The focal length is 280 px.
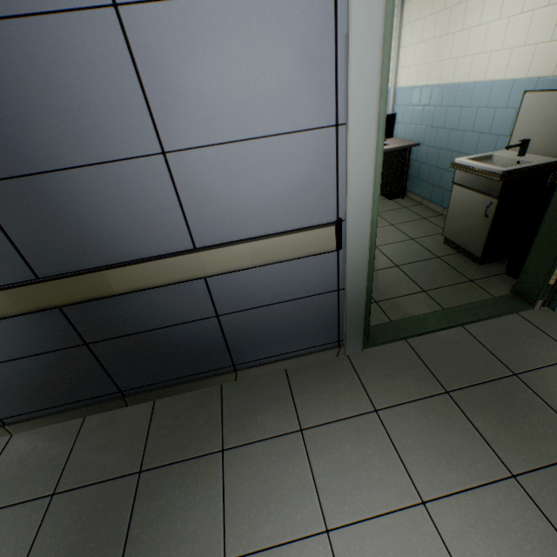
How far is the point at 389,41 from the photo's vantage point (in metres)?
1.18

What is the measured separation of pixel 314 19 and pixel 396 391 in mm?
2075

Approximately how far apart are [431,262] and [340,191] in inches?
83.9

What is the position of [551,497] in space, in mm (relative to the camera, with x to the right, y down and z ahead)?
(1325, 1063, 1353)

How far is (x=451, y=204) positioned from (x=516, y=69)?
4.34 feet

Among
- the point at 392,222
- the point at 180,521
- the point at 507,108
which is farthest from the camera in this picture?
the point at 392,222

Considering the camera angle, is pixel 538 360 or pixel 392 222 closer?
pixel 538 360

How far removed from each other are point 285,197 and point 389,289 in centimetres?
181

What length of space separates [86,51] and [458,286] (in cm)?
312

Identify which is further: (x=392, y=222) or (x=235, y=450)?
(x=392, y=222)

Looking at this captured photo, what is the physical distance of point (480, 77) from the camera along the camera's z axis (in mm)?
3078

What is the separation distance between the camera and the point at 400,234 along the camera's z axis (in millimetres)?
3738

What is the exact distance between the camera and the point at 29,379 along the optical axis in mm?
1784

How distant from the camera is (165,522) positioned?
1457 millimetres

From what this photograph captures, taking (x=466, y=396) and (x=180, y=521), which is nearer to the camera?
(x=180, y=521)

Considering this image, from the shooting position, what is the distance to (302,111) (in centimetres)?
127

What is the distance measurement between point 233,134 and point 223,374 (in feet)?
5.26

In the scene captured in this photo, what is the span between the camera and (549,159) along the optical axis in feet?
8.16

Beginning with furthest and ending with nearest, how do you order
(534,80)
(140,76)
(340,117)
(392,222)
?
(392,222) > (534,80) > (340,117) > (140,76)

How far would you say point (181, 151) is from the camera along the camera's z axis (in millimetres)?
1265

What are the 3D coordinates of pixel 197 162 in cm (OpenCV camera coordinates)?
(-38, -54, 130)

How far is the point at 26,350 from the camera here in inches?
65.7

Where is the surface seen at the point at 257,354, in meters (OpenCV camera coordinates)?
(-0.16, 0.56, 2.05)
